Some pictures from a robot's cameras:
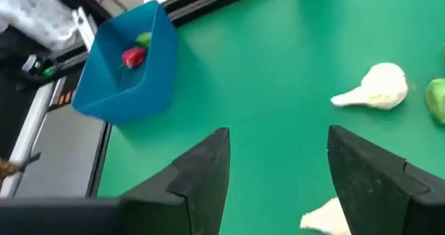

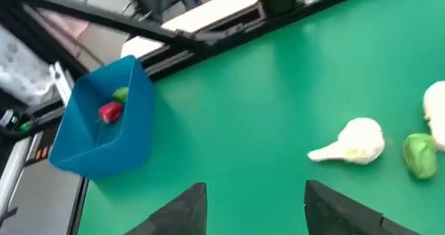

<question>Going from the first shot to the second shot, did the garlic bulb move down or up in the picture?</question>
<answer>down</answer>
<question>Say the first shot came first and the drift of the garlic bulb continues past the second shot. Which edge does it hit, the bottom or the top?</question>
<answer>the bottom</answer>
